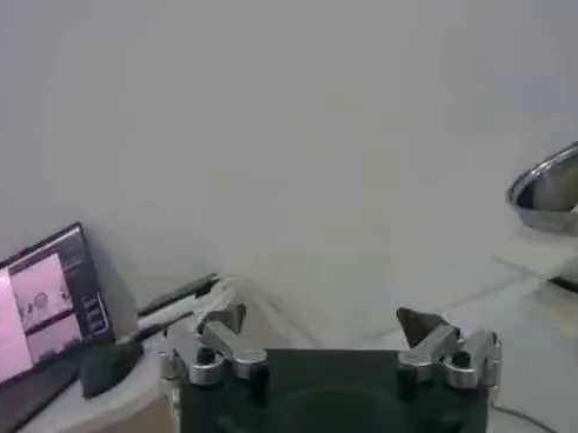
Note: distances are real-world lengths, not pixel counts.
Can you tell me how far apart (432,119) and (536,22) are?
198 millimetres

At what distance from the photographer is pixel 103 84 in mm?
752

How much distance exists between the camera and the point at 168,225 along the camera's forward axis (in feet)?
2.57

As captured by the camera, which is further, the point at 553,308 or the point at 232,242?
the point at 232,242

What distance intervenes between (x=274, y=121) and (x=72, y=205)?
46.7 cm

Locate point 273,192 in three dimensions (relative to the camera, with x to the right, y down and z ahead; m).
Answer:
(-0.027, -0.045, 0.721)

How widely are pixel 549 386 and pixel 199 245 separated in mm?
605

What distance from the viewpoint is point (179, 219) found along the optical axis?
2.546 ft

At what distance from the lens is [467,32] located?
1.937 feet

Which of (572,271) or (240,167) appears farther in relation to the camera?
(240,167)

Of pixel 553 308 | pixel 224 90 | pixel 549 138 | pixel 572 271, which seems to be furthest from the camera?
pixel 224 90

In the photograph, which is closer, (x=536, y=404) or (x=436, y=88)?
(x=536, y=404)

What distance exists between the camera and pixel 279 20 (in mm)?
655

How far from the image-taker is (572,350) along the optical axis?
0.46 metres

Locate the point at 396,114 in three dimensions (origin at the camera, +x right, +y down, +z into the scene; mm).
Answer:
(180, -170, 642)

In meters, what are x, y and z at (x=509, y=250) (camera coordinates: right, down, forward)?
(0.197, 0.030, 0.339)

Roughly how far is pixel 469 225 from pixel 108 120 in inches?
27.47

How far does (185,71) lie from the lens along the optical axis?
71.2 cm

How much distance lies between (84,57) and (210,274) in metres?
0.48

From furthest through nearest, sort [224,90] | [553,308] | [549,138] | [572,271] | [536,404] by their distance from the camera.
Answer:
1. [224,90]
2. [549,138]
3. [536,404]
4. [553,308]
5. [572,271]

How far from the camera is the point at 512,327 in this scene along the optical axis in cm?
54.7

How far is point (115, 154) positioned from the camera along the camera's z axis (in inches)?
30.54

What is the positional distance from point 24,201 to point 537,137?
3.262ft
